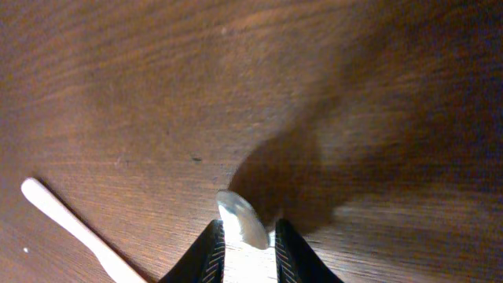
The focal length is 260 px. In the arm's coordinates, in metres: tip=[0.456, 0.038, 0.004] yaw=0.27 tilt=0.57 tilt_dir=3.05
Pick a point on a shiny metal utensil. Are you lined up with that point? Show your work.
Shiny metal utensil: pixel (240, 216)
Where the gripper would land: (256, 225)
Offset right in the picture: about -0.006 m
Offset up in the picture: about 0.003 m
Picture right, in the arm's axes = (cos(yaw), sin(yaw)) = (cos(0.27), sin(0.27)) = (0.964, 0.267)
Picture up, in the arm's axes = (-sin(yaw), cos(yaw)) = (-0.267, 0.964)
Move = offset right * picture right + offset up * picture up = -0.006 * (0.964, 0.267) + 0.003 * (-0.267, 0.964) = (-0.007, 0.001) m
Goal = tip + move = (0.456, 0.038) + (-0.007, 0.001) = (0.449, 0.039) m
Length of the move = sqrt((-0.007)^2 + 0.001^2) = 0.007 m
Lined up (within 0.02 m)? 0.007 < 0.02, so yes
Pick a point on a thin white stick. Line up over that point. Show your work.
Thin white stick: pixel (67, 220)
Where the gripper would land: (256, 225)
Offset right in the picture: about -0.165 m
Offset up in the picture: about -0.053 m
Picture right, in the arm's axes = (cos(yaw), sin(yaw)) = (cos(0.27), sin(0.27)) = (0.964, 0.267)
Picture up, in the arm's axes = (-sin(yaw), cos(yaw)) = (-0.267, 0.964)
Move = offset right * picture right + offset up * picture up = -0.165 * (0.964, 0.267) + (-0.053) * (-0.267, 0.964) = (-0.145, -0.095) m
Goal = tip + move = (0.456, 0.038) + (-0.145, -0.095) = (0.311, -0.057) m
Length of the move = sqrt((-0.145)^2 + (-0.095)^2) = 0.173 m
Lined up before moving (within 0.02 m)? 0.173 >= 0.02, so no
